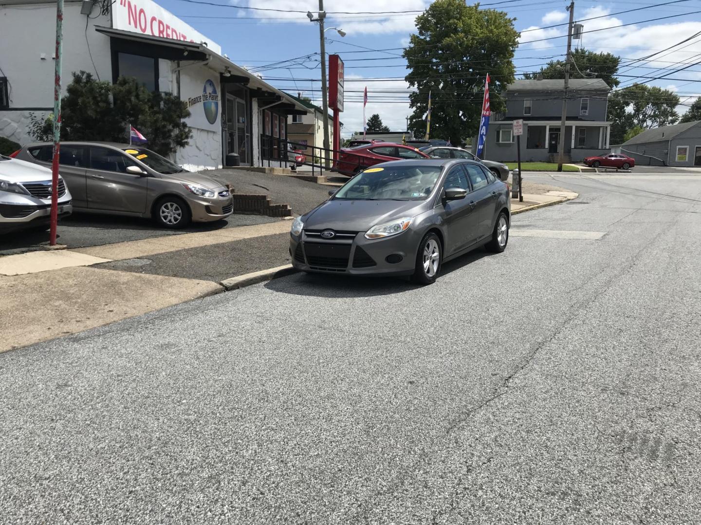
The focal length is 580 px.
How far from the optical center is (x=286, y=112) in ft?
97.5

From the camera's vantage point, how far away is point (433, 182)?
814 cm

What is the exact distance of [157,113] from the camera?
1514cm

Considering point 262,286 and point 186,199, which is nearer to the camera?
point 262,286

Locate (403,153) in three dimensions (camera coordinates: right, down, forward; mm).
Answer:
(1935, -3950, 20938)

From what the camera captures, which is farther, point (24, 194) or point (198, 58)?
point (198, 58)

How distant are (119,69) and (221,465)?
15.7m

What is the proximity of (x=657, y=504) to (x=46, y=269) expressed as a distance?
7313mm

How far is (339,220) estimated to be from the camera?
7.28 metres

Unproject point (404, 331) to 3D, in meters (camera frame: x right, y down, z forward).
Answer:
(0.51, 0.65, 5.44)

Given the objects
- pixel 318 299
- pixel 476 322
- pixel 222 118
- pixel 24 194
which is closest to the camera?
pixel 476 322

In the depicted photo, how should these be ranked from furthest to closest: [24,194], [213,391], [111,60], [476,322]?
[111,60], [24,194], [476,322], [213,391]

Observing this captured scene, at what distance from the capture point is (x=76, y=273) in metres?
7.38

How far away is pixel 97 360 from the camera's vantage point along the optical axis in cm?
472

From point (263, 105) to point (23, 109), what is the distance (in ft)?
34.4

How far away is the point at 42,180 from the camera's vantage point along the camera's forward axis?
29.6ft

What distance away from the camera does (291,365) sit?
4.54 metres

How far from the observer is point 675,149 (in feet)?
194

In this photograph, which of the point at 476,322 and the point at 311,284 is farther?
the point at 311,284

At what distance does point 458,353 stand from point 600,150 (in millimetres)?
59199

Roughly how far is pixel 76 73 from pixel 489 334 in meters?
14.1

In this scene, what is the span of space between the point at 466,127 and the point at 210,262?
49.5 meters

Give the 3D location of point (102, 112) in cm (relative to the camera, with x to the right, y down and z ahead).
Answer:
(-626, -380, 1455)
